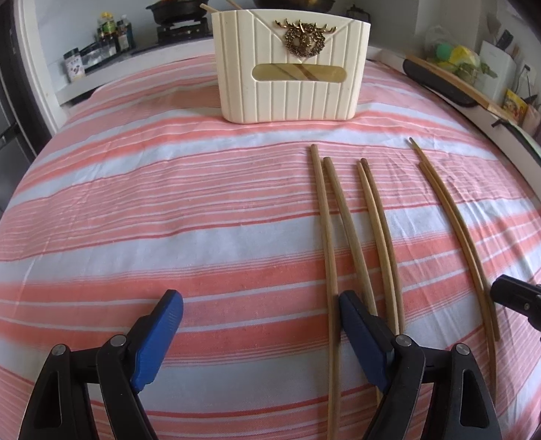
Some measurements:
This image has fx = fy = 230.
Q1. In terms of distance from the camera, does the surface at (112, 204) exceed the surface at (379, 59)? Yes or no?
A1. no

Q2. How far is the cream ribbed holder seen at (290, 94) located from the surface at (325, 90)?
A2. 39 millimeters

Q3. What's the camera's distance to the cream ribbed holder seen at (290, 94)?
A3. 211 millimeters

Q4. From the camera's point of view, which is nearer: the surface at (325, 90) or the surface at (223, 64)?
A4. the surface at (223, 64)

Q5. Determine whether the surface at (162, 144) is positioned farther from the camera than the surface at (376, 380). Yes or no?
A5. yes

Q6. How far is the surface at (118, 88) from me, looking through this camera?
A6. 379 millimeters

Q7. What is the distance between the surface at (376, 380) and the surface at (112, 204), measured point to point?
A7. 206 millimeters

